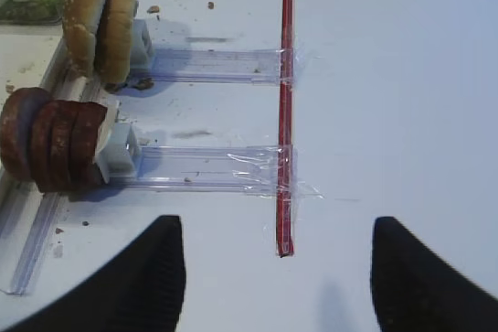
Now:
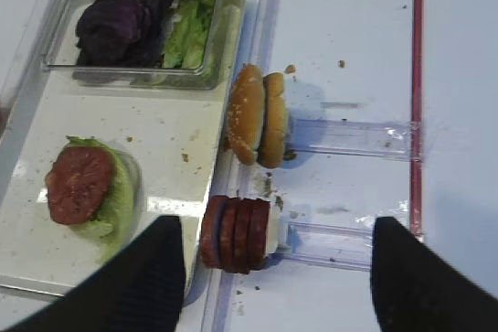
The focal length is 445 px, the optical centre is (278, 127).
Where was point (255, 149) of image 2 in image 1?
[92, 31]
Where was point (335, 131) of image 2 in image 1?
[201, 61]
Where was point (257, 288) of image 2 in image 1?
[85, 224]
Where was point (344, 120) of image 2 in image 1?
[210, 50]
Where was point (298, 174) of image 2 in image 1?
[153, 101]
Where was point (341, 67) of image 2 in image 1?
[210, 8]
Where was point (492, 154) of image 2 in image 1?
[363, 77]
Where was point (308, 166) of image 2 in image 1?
[166, 95]
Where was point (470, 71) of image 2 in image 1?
[338, 13]
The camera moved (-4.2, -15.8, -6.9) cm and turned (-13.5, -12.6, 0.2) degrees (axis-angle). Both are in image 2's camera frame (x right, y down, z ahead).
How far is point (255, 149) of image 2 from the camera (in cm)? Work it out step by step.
In image 1: (92, 31)
Lens distortion: small
Corrected for the turn = (92, 31) rotated by (13.5, 12.6, -0.2) degrees = (189, -76)
Parallax in y = -76 - 149 = -225 px
Pixels from centre = -76 - 127 = -203 px
Depth = (focal length * move down - pixels from centre * move ahead) / parallax = (445 * (-15.8) - (-203) * (-6.9)) / (-225) = (-7031 - 1400.7) / (-225) = -8431.7 / (-225) = 37.5 cm
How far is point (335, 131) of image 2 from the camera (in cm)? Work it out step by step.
In image 1: (201, 61)
Lens distortion: small
Corrected for the turn = (201, 61) rotated by (13.5, 12.6, -0.2) degrees = (298, -51)
Parallax in y = -51 - 131 = -182 px
Pixels from centre = -51 - 127 = -178 px
Depth = (focal length * move down - pixels from centre * move ahead) / parallax = (445 * (-15.8) - (-178) * (-6.9)) / (-182) = (-7031 - 1228.2) / (-182) = -8259.2 / (-182) = 45.4 cm
